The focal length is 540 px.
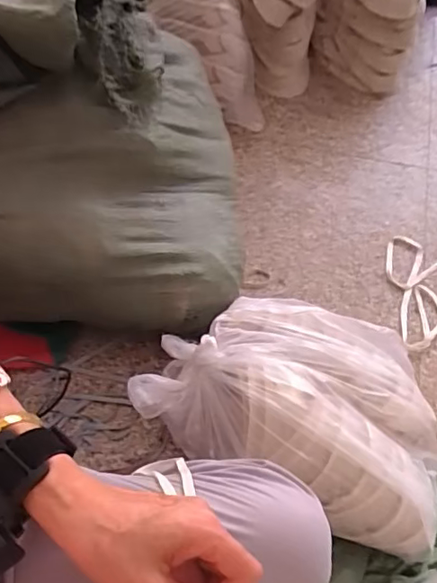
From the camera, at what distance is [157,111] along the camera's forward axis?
2.561ft

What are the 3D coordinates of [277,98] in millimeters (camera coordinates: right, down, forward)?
(129, -397, 1318)

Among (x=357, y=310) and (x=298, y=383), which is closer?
(x=298, y=383)

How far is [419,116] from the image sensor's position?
4.288 feet

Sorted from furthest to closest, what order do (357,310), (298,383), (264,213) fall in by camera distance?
(264,213), (357,310), (298,383)

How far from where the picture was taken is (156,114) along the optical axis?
781 millimetres

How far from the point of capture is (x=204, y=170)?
86.3 centimetres

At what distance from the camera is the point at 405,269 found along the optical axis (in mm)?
1048

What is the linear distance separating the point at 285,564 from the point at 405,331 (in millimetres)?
691

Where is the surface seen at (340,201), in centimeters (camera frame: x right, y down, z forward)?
(24.4, -15.9, 115.6)

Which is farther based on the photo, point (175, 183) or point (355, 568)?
point (175, 183)

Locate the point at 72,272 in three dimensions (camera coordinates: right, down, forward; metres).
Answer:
(-0.196, -0.015, 0.745)

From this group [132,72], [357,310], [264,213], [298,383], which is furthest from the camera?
[264,213]

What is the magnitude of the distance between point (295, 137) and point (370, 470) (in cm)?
80.2

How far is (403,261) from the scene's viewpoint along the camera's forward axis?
106.3cm

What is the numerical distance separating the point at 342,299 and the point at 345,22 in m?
0.632

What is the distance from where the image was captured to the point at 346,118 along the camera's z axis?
1294mm

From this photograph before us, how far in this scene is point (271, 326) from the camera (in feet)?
2.541

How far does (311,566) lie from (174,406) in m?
0.419

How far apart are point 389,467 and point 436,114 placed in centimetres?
93.1

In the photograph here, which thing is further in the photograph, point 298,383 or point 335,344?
point 335,344

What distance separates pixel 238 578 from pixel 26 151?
0.606 meters

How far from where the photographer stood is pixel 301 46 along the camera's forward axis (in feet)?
4.042
